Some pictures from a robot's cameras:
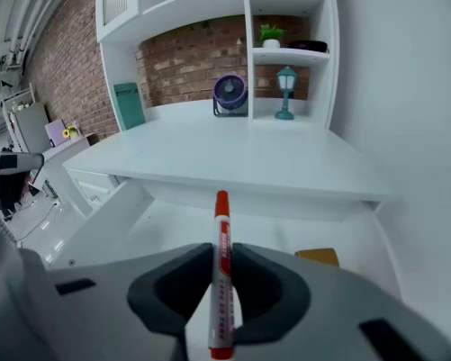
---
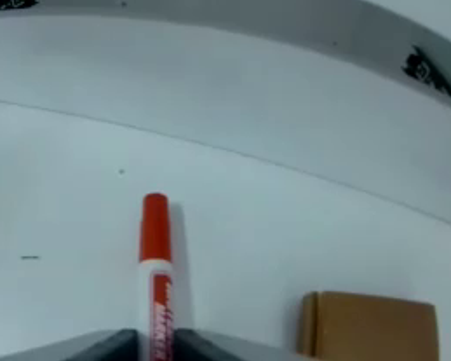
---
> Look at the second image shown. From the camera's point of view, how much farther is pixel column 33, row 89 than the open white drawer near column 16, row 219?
Estimated 4.2 centimetres.
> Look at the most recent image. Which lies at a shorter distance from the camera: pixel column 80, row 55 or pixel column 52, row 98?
Pixel column 80, row 55 is the nearer one.
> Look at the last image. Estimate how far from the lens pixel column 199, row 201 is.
It's roughly 14.9 centimetres from the lens.
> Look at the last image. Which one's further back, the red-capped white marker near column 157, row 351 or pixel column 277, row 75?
The more distant is pixel column 277, row 75.
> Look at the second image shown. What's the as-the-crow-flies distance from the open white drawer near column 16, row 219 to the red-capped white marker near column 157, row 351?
The distance is about 10.6 centimetres.
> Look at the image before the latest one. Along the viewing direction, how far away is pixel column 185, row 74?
66.0 centimetres from the camera.
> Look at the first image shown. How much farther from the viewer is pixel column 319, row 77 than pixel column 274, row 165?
14.5 centimetres farther.
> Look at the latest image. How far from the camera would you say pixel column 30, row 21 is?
It's 11.5 centimetres away.
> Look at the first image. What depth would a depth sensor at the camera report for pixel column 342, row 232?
It's about 23.3 centimetres away.
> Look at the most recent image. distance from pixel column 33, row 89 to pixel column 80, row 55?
Best guess: 6.3 centimetres.
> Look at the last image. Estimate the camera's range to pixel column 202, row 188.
Pixel column 202, row 188 sits about 15.5 centimetres away.
